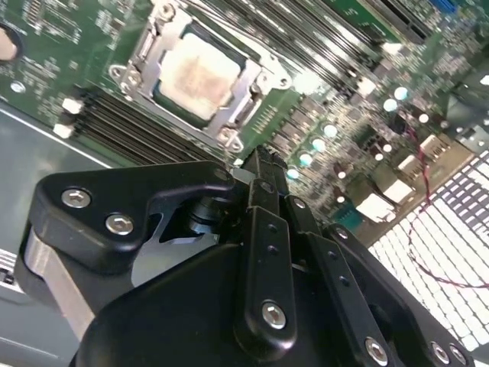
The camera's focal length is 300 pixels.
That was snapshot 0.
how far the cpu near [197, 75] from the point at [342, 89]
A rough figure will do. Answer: 0.09 metres.
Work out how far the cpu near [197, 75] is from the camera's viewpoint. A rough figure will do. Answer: 0.19 metres.
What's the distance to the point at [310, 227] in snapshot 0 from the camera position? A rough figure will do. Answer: 0.11 metres.
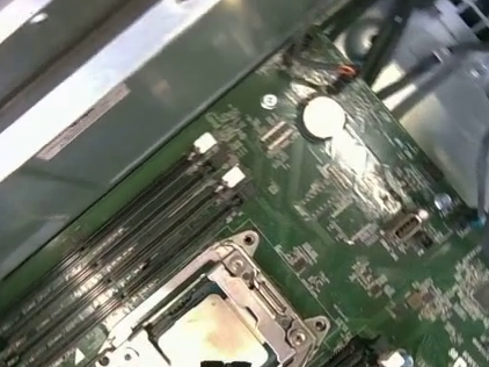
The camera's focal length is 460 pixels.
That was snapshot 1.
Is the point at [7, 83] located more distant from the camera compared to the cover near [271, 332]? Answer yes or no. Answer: No.
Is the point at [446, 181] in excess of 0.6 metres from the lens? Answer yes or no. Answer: No.
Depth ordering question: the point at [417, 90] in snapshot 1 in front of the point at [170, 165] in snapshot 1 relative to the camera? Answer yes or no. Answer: No.
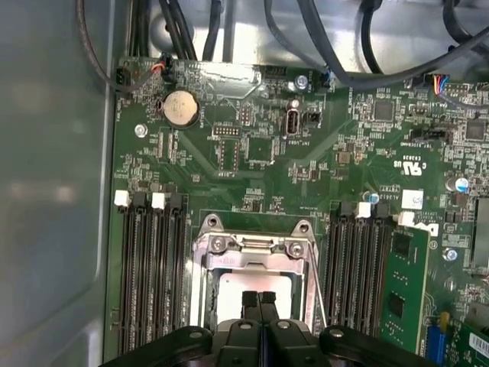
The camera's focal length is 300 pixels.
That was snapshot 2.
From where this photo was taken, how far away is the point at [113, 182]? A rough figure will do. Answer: 0.18 metres.
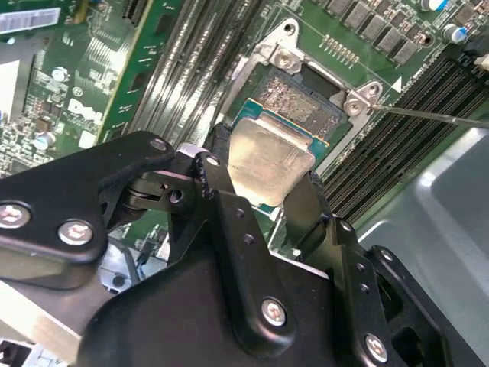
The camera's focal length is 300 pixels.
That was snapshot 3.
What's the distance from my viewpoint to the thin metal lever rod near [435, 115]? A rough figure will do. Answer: 0.16 metres.
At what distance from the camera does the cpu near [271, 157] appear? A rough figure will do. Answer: 0.14 metres.
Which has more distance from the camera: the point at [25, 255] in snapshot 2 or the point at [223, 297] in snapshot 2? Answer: The point at [223, 297] in snapshot 2.
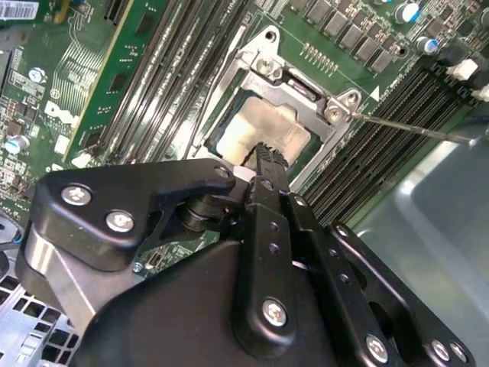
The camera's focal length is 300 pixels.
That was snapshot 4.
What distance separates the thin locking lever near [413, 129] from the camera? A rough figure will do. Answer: 0.17 metres.
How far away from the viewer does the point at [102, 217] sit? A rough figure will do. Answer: 0.07 metres.
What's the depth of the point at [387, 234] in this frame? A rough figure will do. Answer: 0.18 metres.
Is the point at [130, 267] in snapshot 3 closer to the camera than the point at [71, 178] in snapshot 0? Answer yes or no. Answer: No.
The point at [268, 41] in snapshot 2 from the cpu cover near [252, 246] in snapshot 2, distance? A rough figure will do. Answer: 0.13 metres.
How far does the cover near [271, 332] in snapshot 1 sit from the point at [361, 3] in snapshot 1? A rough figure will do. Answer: 0.18 metres.
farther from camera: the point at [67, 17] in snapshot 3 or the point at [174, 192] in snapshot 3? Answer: The point at [67, 17] in snapshot 3.
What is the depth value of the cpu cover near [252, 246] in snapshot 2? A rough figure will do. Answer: 0.18 metres.
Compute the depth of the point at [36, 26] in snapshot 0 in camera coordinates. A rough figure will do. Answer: 0.18 metres.
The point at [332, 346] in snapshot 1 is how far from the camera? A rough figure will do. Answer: 0.23 metres.
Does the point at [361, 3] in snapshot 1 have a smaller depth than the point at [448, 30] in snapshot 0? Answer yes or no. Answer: No.
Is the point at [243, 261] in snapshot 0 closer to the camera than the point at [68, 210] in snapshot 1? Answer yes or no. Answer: Yes.
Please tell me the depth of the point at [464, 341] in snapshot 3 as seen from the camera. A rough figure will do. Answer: 0.09 metres.
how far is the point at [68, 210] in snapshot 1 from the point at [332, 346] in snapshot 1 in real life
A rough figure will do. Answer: 0.14 metres.
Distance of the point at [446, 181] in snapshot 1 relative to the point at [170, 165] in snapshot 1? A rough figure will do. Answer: 0.14 metres.
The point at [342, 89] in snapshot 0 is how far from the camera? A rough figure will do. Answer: 0.19 metres.
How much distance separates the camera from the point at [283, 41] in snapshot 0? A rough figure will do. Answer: 0.18 metres.
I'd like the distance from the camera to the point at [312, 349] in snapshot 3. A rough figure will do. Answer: 0.07 metres.
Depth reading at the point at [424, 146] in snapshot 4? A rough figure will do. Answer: 0.18 metres.
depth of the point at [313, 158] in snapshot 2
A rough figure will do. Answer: 0.18 metres.
